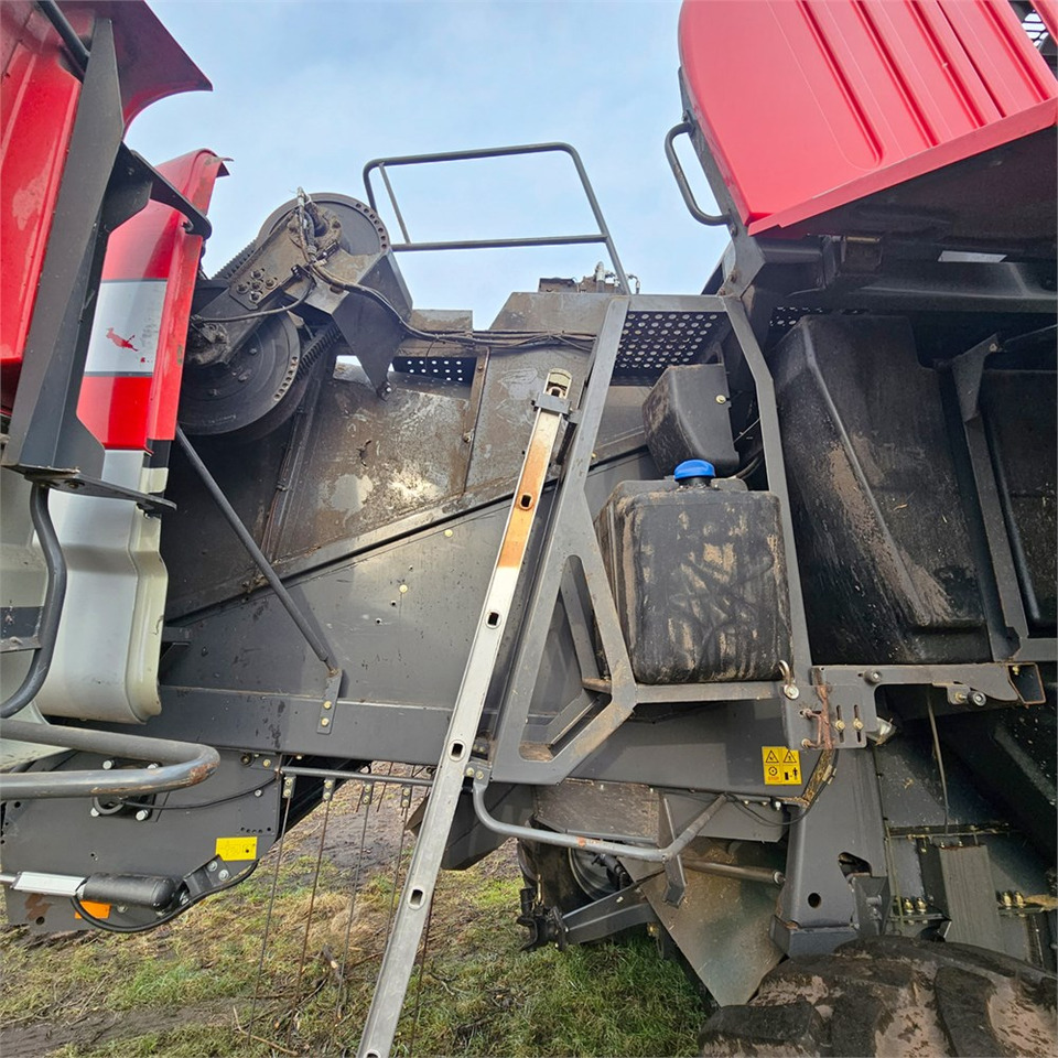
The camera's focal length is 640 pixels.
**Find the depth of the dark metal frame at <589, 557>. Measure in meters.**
1.92 m

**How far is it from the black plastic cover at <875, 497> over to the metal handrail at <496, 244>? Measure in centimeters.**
203 cm

